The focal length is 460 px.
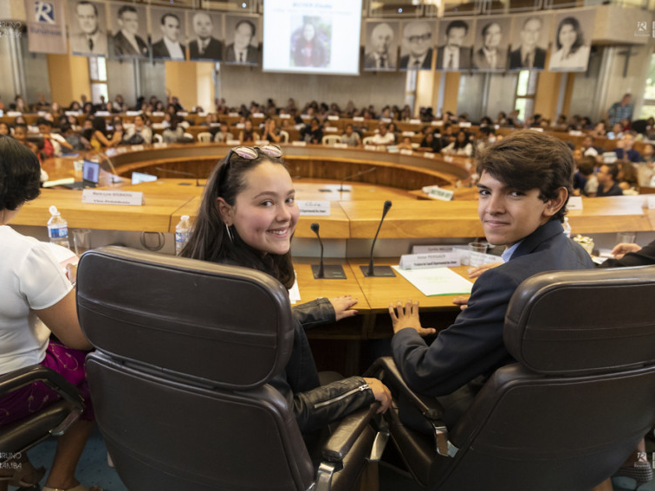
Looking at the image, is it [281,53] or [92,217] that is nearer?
[92,217]

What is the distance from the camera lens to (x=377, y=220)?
217cm

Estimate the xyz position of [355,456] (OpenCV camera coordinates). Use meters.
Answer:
(0.07, 0.53, 1.14)

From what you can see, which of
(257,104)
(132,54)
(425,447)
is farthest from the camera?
(257,104)

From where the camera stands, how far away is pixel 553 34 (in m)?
10.1

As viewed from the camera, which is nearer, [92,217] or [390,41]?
[92,217]

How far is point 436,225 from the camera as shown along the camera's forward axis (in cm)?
223

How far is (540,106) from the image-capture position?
13.4 metres

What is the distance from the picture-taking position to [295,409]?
1.09 meters

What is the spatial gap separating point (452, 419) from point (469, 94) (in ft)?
50.1

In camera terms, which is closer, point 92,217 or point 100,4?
point 92,217

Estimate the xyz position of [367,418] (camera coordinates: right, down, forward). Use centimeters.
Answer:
(10, 44, 116)

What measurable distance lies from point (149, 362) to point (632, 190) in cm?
521

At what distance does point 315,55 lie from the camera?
1149 cm

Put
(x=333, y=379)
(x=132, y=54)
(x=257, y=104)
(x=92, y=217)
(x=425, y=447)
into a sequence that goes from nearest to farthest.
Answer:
(x=425, y=447) < (x=333, y=379) < (x=92, y=217) < (x=132, y=54) < (x=257, y=104)

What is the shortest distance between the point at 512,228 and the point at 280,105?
1503cm

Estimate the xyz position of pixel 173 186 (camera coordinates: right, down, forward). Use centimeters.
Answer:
(-178, -68, 532)

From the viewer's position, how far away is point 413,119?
492 inches

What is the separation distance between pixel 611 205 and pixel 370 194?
4493 millimetres

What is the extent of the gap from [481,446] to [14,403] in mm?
1212

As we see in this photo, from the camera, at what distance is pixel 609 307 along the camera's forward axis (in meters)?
0.86

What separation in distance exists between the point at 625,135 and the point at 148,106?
1087 centimetres

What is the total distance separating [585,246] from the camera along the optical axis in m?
2.34
